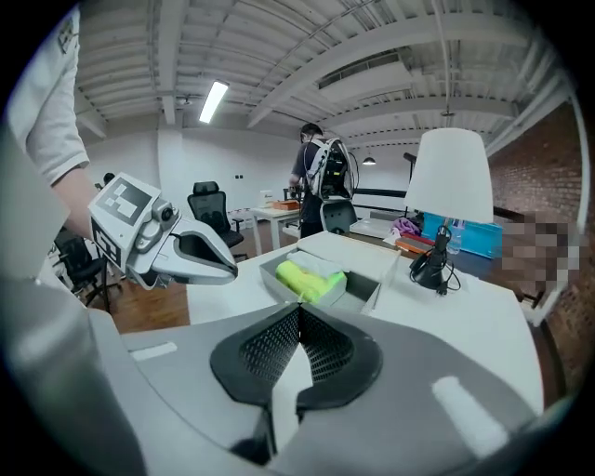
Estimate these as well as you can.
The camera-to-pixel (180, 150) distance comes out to 2.39 metres.
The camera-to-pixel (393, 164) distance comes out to 4.35 metres.
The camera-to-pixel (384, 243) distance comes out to 0.58 metres.
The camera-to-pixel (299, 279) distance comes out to 0.27 metres.
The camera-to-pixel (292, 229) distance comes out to 2.91 metres.
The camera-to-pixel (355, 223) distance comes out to 0.84 metres.
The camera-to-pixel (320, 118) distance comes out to 3.37 metres.
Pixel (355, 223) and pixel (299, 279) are 0.69 metres apart.
